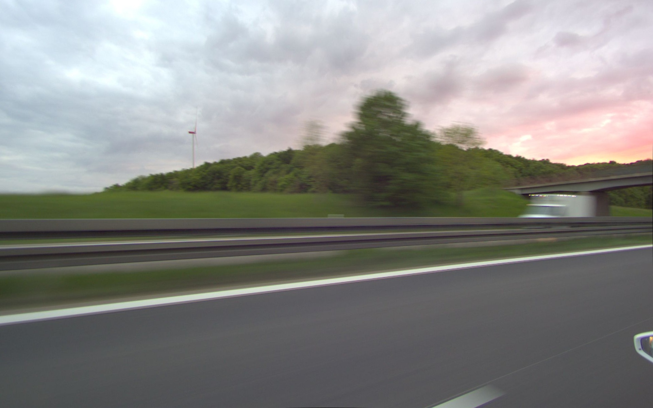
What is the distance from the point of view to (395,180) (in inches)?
1432

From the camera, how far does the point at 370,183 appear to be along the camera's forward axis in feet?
114

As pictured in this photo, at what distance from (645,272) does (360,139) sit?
26.2m

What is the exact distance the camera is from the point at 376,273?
7314mm

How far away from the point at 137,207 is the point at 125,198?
6.55ft

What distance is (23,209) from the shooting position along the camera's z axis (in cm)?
1877

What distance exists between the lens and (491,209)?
3998 centimetres

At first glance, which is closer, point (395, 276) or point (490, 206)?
point (395, 276)

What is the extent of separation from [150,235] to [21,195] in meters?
19.7

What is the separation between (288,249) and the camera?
699 centimetres

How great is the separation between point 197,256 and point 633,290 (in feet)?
26.9

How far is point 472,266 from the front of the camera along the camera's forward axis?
8343 mm

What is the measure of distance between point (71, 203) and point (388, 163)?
26.6 metres

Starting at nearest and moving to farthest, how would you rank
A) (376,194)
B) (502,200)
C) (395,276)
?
(395,276)
(376,194)
(502,200)

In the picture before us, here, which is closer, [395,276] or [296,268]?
[395,276]

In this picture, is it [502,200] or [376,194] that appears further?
[502,200]

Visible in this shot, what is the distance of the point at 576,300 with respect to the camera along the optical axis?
217 inches

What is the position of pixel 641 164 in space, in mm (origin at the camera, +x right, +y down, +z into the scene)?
(34903, -4463, 37380)

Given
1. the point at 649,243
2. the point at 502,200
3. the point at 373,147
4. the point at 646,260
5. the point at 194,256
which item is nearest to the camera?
the point at 194,256

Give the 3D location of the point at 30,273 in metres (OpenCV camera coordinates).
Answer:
(-4.86, 1.04, 5.45)

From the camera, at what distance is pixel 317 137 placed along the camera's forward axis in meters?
30.7

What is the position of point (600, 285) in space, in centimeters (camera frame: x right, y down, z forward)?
(540, 151, 665)

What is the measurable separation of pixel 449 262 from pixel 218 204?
19684 mm
